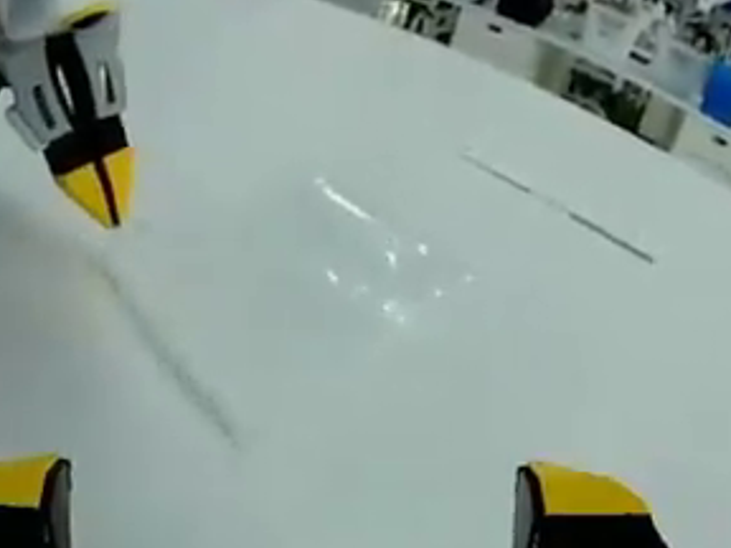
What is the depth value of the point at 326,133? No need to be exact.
~0.59m
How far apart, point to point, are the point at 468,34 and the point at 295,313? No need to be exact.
~2.60m
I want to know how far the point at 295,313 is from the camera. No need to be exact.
~0.34m
